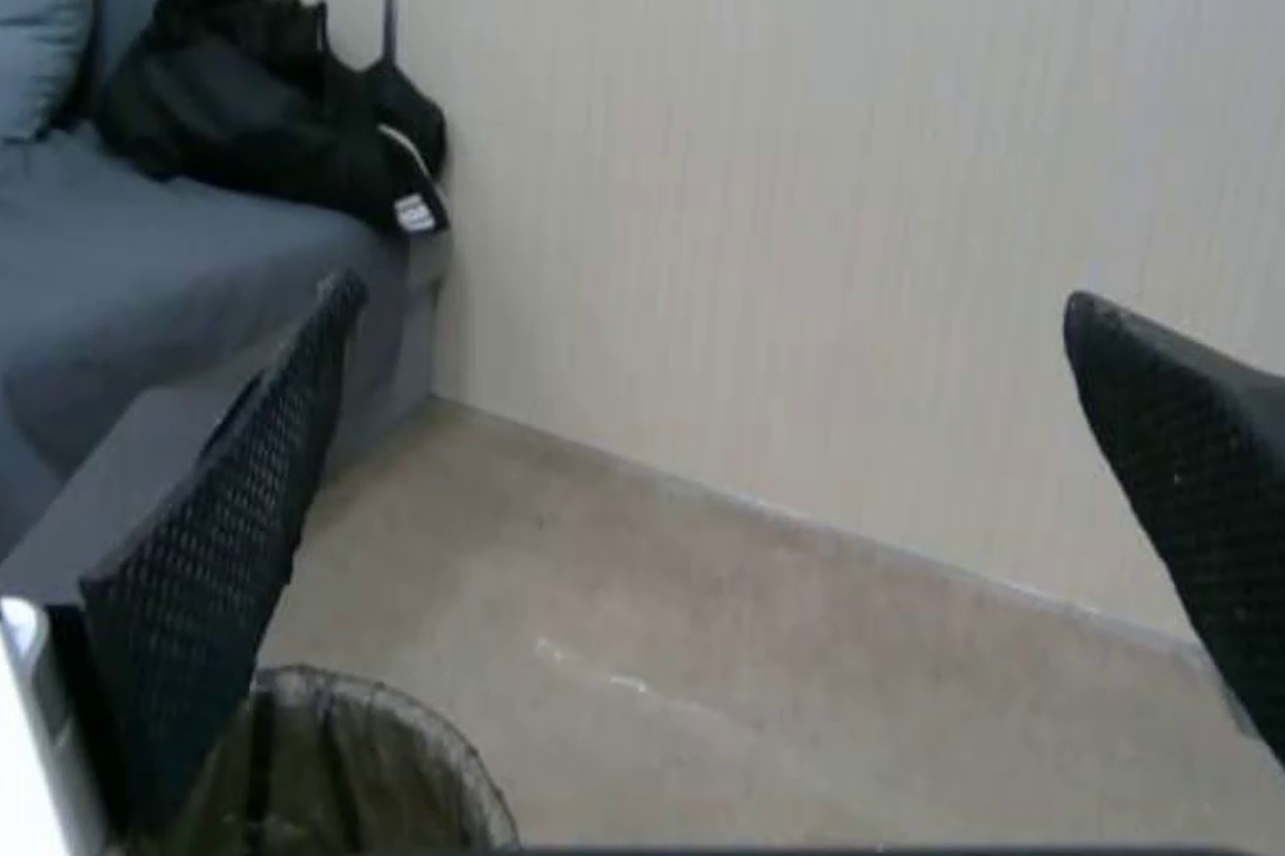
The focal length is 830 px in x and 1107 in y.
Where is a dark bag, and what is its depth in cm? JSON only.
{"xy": [230, 92], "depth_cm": 109.3}
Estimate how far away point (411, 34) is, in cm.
127.9
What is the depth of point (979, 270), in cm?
110.1
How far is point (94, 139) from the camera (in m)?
1.210
